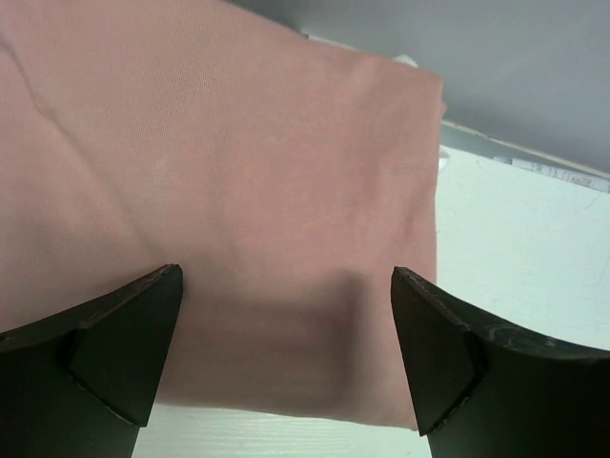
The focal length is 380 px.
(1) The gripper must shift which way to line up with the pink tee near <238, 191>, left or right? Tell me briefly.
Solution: Left.
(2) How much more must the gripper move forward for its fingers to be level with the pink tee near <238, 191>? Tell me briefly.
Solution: 0.049 m from the fingertips.
